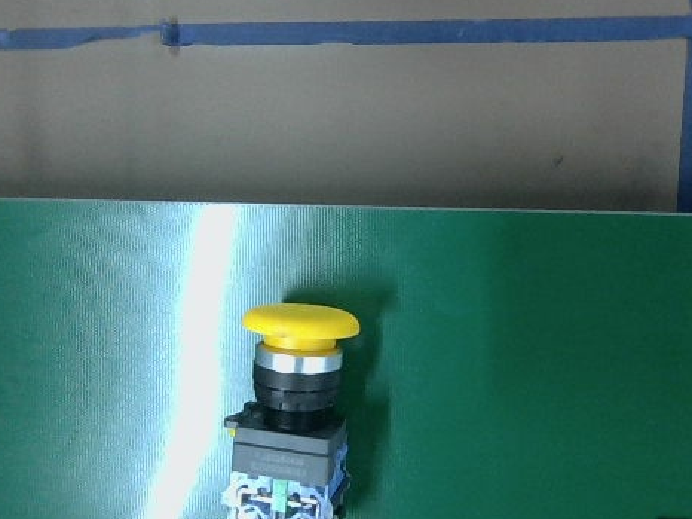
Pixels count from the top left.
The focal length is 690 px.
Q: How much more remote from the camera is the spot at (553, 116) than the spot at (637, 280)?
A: Relative to the spot at (637, 280), the spot at (553, 116) is further back by 7.3 cm.
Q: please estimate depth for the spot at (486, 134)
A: The spot at (486, 134) is at a depth of 30.5 cm.
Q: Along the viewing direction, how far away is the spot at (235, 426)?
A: From where the picture was taken, the spot at (235, 426) is about 22.5 cm away.
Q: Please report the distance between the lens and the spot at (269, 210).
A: The spot at (269, 210) appears at a camera distance of 25.2 cm.
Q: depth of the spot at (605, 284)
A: Looking through the camera, the spot at (605, 284) is about 22.8 cm away.
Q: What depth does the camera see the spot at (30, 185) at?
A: From the lens, the spot at (30, 185) is about 35.0 cm away.
